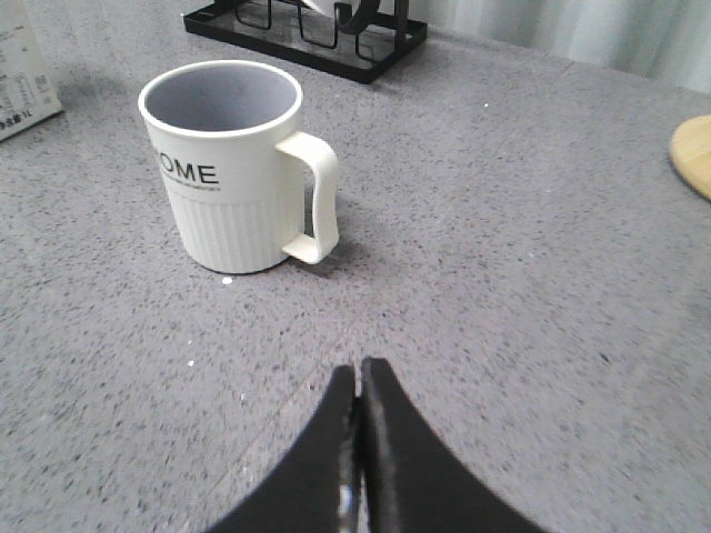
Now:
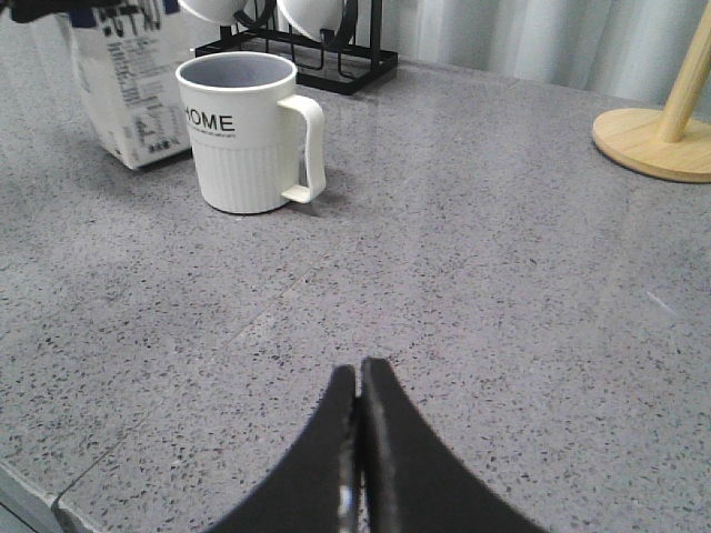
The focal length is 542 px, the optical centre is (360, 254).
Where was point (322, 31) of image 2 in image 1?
[337, 6]
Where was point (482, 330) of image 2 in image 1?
[545, 482]
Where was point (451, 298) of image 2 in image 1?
[501, 421]
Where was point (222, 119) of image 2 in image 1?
[202, 169]
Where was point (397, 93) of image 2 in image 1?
[426, 82]
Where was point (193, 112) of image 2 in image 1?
[164, 157]
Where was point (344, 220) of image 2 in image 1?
[361, 284]
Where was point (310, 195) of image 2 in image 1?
[318, 256]
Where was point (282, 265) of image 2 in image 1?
[281, 361]
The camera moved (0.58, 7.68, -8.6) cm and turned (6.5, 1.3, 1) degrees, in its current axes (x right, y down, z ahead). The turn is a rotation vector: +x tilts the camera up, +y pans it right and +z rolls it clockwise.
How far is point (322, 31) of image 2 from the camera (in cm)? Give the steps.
Same point in image 1: (337, 6)
Lens distortion: small
Corrected for the turn = (337, 6) rotated by (-6.5, -1.3, -1) degrees = (322, 77)
Disparity in y = 77 − 31 = 46 px
Pixels from centre = 77 − 254 = -177 px
Depth = (focal length × move down − pixels from centre × move ahead) ÷ disparity = (542 × 7.68 − (-177) × (-8.6)) ÷ 46 = (4162.56 − 1522.2) ÷ 46 = 2640.36 ÷ 46 = 57.4 cm
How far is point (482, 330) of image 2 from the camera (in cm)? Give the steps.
Same point in image 1: (545, 482)
Lens distortion: small
Corrected for the turn = (545, 482) rotated by (-6.5, -1.3, -1) degrees = (546, 553)
Disparity in y = 553 − 330 = 223 px
Pixels from centre = 553 − 254 = 299 px
Depth = (focal length × move down − pixels from centre × move ahead) ÷ disparity = (542 × 7.68 − 299 × (-8.6)) ÷ 223 = (4162.56 − (-2571.4)) ÷ 223 = 6733.96 ÷ 223 = 30.2 cm
